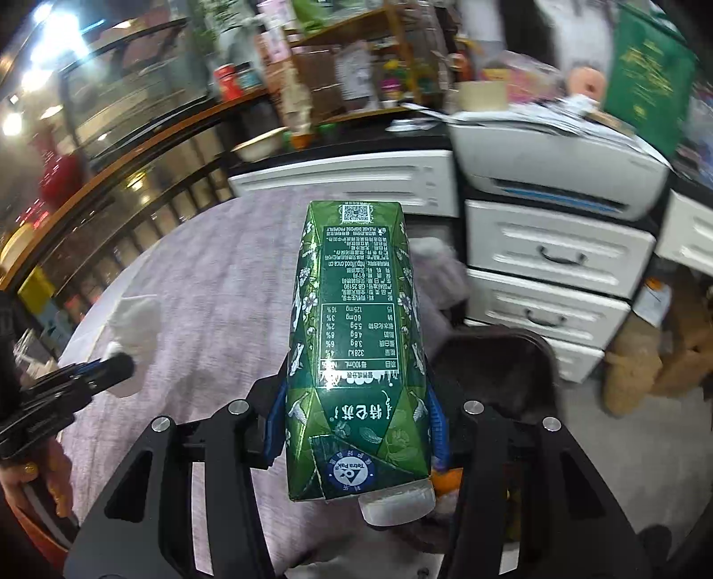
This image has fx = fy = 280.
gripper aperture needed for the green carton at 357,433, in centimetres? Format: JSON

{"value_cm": 4.5}

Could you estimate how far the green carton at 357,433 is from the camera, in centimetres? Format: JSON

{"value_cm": 7.3}

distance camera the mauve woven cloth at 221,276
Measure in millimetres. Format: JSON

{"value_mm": 337}

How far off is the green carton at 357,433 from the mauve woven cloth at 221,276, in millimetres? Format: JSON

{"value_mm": 326}

